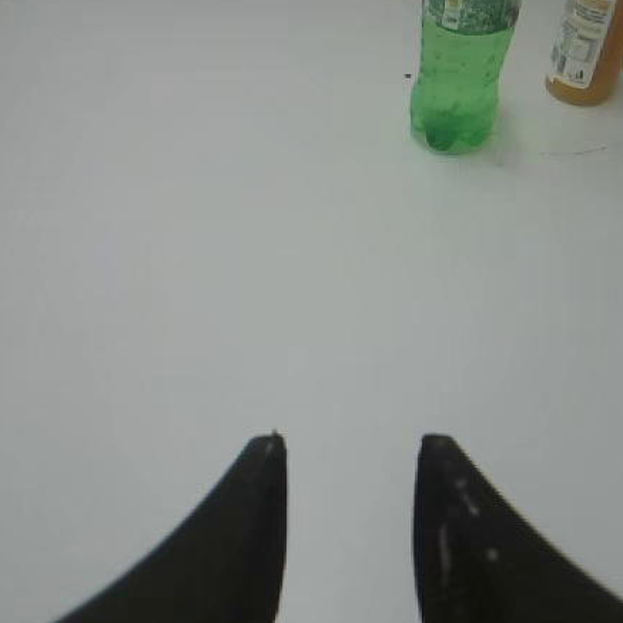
Query: In which horizontal direction in the image should the gripper be moved to increase its clearance from the bottle seen at (468,16)?
Result: left
Query: If the robot picked up the white label seen at (592,6), which horizontal direction would it need to carry it to reach the bottle seen at (468,16)?
Result: left
Query: Does 20 cm of forward motion undershoot the white label seen at (592,6), in terms of where the gripper's fingertips end up? Write 1 for yes and 0 for no.
Result: 1
